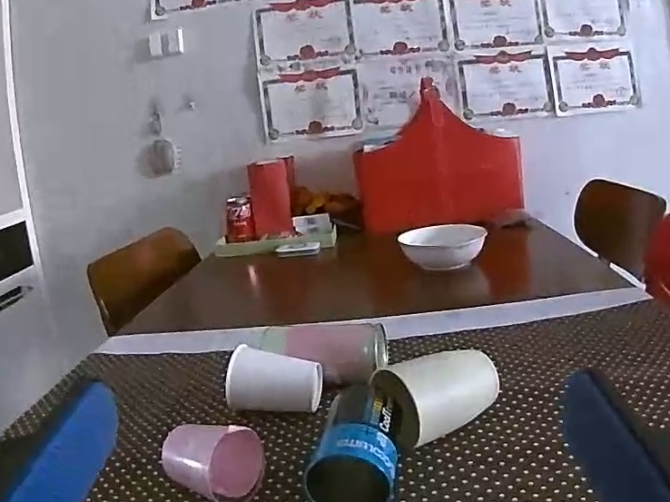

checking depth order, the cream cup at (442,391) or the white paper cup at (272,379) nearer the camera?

cream cup

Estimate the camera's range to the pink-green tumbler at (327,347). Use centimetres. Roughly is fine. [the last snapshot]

61

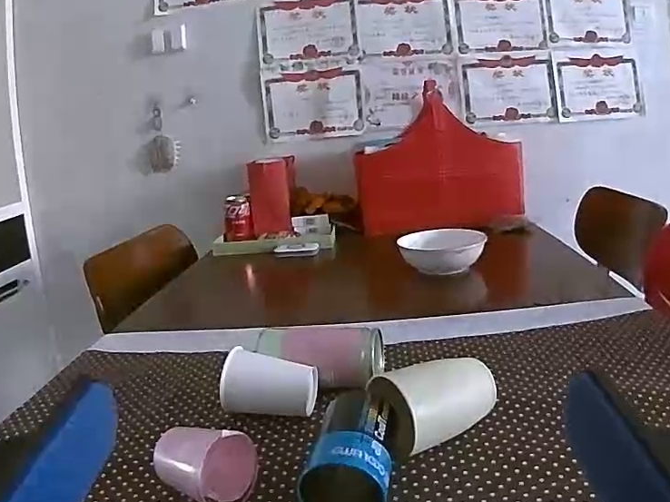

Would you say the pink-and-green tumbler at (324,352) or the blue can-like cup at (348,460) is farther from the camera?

pink-and-green tumbler

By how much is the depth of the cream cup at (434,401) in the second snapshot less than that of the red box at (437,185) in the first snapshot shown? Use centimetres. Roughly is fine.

91

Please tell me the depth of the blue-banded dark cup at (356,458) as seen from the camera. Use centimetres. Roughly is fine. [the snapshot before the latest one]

38

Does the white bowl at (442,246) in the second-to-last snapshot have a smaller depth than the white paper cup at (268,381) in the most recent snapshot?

no

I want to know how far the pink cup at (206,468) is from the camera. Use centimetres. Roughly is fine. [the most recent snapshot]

40

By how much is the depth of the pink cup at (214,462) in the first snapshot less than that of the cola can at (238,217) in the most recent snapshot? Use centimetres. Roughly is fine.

103

